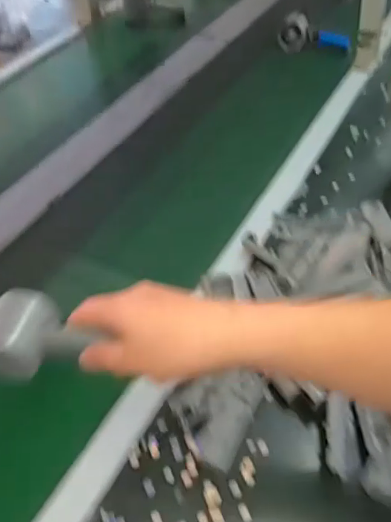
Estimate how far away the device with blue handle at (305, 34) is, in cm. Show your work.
Edges: (277, 39), (349, 38)
True span ≈ 15.9 cm
Span in the image = √((349 - 277)² + (39 - 38)²) = 72 px
Focal length ≈ 480 px
Depth = focal length × true span / span in the image = 480 × 15.9 / 72 = 106.0 cm
